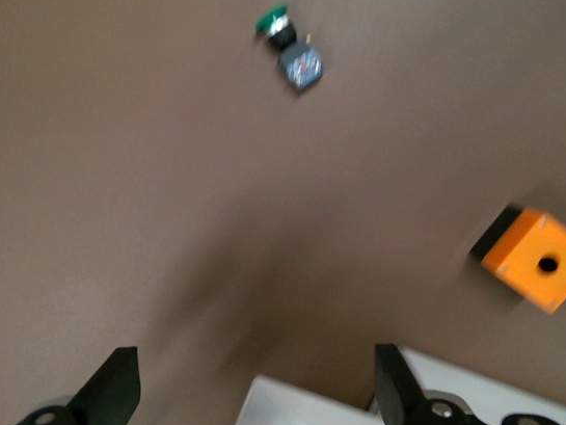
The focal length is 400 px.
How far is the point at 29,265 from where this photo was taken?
479 mm

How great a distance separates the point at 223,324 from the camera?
0.488 m

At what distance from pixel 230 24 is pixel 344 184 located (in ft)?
0.686

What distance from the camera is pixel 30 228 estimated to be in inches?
18.47

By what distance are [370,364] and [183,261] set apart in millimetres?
259

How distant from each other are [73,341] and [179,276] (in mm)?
163

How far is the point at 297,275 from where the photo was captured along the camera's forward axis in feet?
1.551

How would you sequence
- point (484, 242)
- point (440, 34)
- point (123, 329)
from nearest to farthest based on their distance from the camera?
point (440, 34)
point (484, 242)
point (123, 329)

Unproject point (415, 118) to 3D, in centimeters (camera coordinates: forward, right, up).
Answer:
(43.1, 14.4, 10.1)

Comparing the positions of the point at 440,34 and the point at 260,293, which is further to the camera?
the point at 260,293

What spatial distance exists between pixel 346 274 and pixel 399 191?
11.3cm

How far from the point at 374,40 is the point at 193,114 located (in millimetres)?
208

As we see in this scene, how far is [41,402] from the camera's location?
51.9 centimetres

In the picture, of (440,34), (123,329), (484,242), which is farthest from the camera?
(123,329)

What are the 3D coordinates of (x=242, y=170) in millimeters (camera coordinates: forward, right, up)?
(449, -45, 46)

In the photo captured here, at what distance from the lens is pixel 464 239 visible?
1.503 ft

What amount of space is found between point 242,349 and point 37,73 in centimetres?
39.1

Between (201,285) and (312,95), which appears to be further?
(201,285)

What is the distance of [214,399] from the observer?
0.510m

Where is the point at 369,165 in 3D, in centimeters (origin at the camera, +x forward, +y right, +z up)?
(44.4, 9.5, 5.2)

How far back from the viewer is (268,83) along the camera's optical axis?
0.428m

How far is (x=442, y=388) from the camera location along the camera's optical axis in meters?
0.481

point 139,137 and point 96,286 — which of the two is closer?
point 139,137
